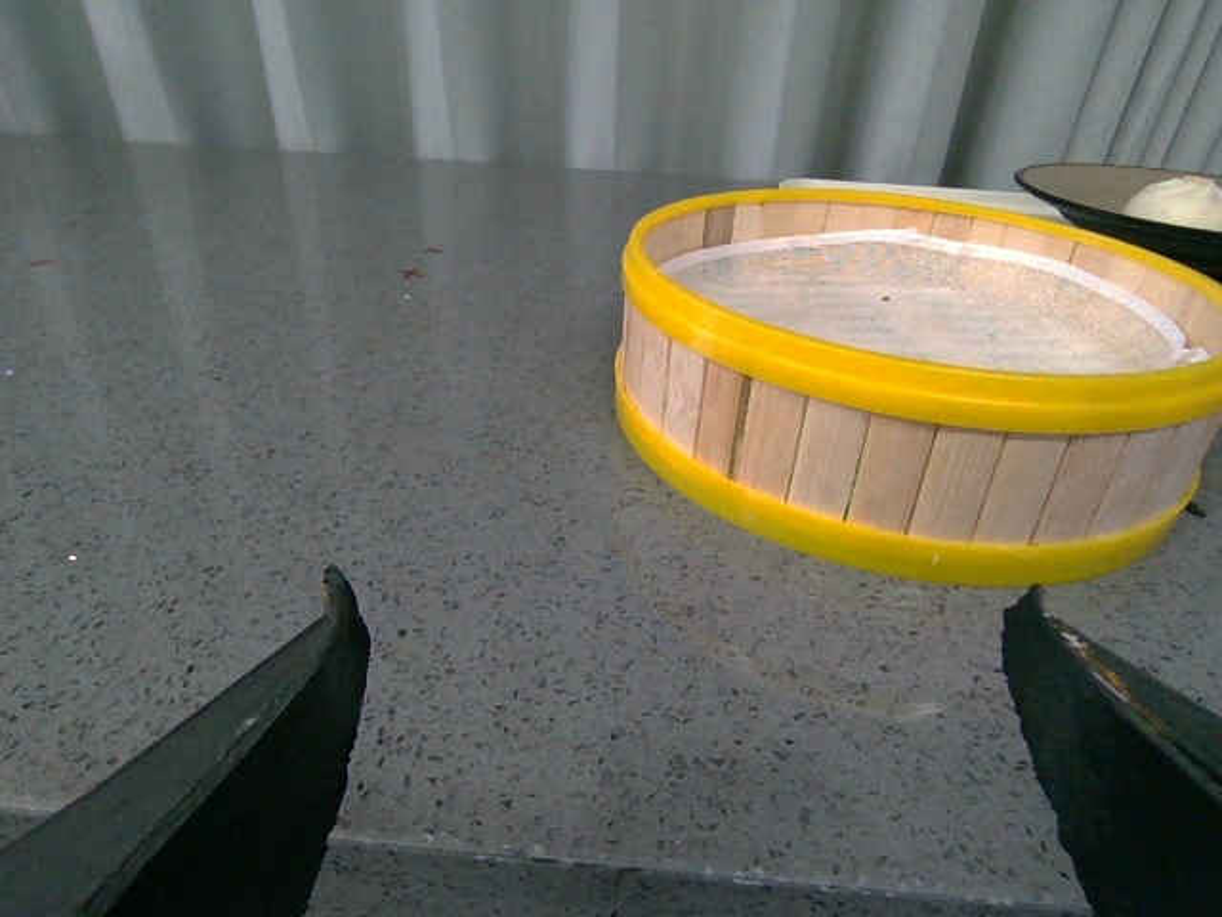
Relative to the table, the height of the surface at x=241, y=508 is 0.000 m.
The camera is 0.144 m above the table.
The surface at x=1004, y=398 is 0.061 m above the table.
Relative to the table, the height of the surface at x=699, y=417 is 0.032 m.
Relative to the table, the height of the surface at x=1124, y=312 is 0.042 m.
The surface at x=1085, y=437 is 0.051 m above the table.
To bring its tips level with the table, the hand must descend 0.073 m.
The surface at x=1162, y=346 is 0.039 m above the table.
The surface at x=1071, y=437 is 0.051 m above the table.
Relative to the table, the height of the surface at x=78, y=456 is 0.000 m.
